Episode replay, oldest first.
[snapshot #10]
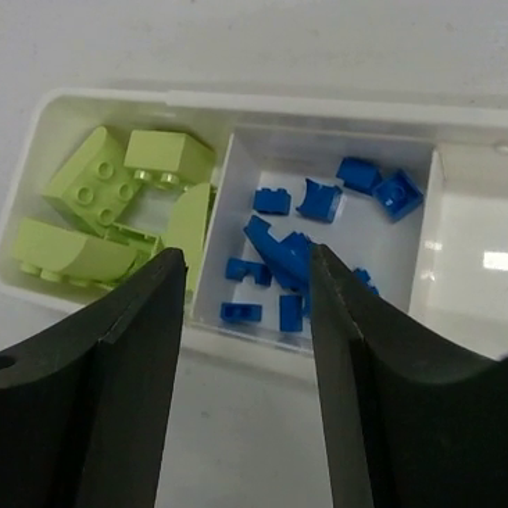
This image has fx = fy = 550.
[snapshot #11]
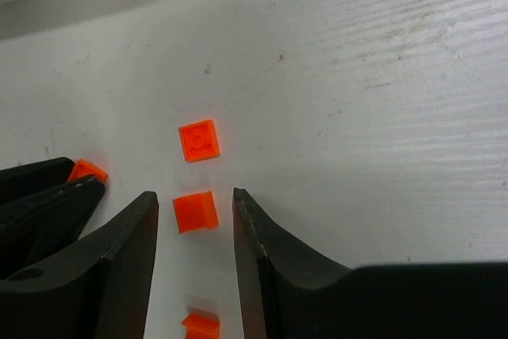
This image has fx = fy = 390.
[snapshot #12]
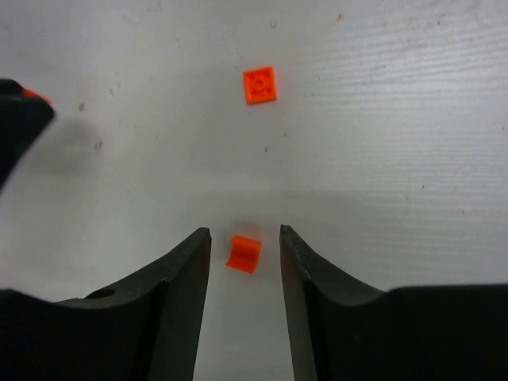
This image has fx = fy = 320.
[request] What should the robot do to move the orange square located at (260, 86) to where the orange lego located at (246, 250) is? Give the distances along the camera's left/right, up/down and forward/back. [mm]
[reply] left: 7 millimetres, then down: 87 millimetres, then forward: 11 millimetres
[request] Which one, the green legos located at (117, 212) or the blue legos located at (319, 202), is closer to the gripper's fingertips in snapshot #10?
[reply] the blue legos
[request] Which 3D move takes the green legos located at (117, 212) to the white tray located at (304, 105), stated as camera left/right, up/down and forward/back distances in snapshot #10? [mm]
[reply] right: 89 millimetres, then up: 43 millimetres, then back: 67 millimetres
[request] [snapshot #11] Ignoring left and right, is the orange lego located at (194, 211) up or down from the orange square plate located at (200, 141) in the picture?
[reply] down
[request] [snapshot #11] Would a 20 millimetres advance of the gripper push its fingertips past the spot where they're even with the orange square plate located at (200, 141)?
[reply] no
